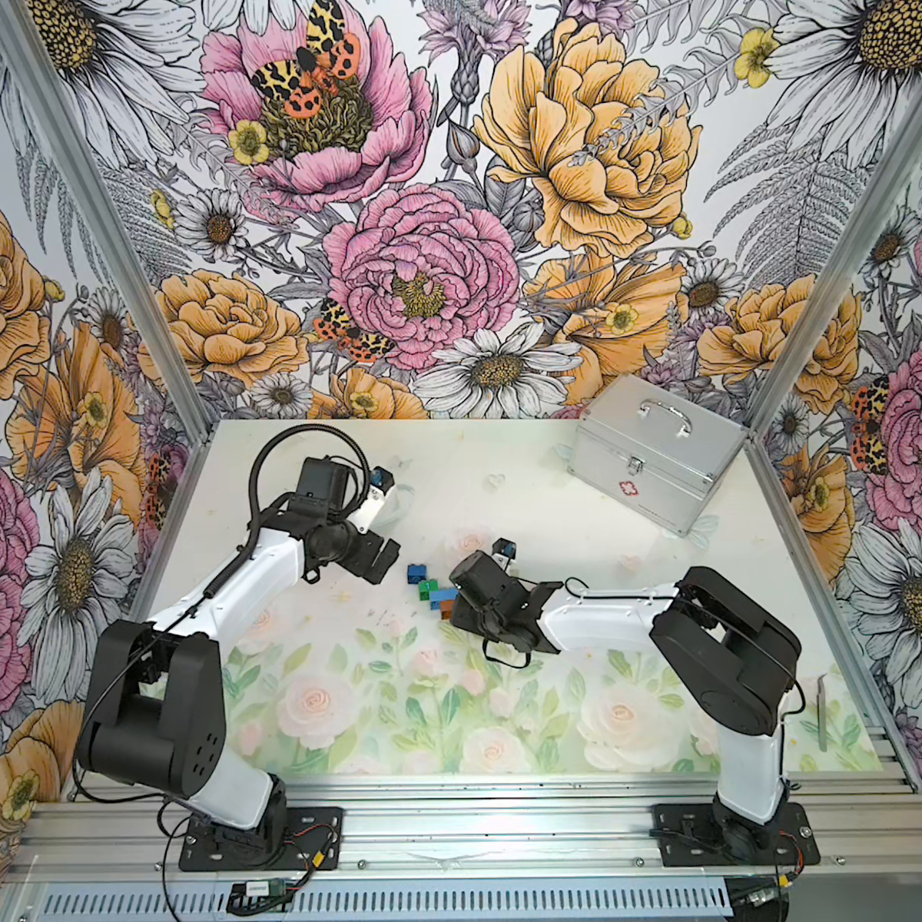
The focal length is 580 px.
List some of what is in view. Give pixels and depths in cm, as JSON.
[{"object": "aluminium base rail", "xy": [393, 824], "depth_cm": 116.0}]
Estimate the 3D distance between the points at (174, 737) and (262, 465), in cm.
35.5
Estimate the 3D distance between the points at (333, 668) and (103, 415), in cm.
55.0
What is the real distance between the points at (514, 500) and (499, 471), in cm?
7.3
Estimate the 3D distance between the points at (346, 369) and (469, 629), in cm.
58.9
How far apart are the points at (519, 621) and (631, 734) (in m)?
0.31
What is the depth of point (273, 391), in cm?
120.8
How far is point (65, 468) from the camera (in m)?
0.85
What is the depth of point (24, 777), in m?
0.77
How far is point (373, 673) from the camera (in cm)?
90.0
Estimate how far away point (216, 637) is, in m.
0.48
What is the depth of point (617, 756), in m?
0.82
